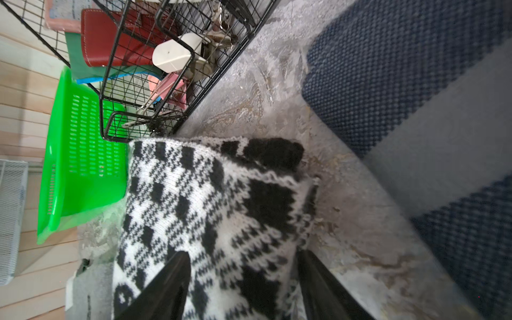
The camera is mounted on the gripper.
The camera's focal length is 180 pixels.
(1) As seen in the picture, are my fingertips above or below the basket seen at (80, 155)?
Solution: The fingertips appear below the basket seen at (80, 155) in the picture.
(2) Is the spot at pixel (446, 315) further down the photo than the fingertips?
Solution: Yes.
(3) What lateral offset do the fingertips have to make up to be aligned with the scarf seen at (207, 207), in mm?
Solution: Roughly 29 millimetres to the left for the scarf seen at (207, 207).
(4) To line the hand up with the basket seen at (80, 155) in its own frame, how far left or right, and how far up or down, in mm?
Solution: To line the gripper up with the basket seen at (80, 155) in its own frame, it should move 275 millimetres to the left and 37 millimetres down.
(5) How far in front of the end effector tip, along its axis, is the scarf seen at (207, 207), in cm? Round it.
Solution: 3 centimetres forward.
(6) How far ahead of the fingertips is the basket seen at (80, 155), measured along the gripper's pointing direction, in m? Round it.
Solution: Still 0.20 metres.
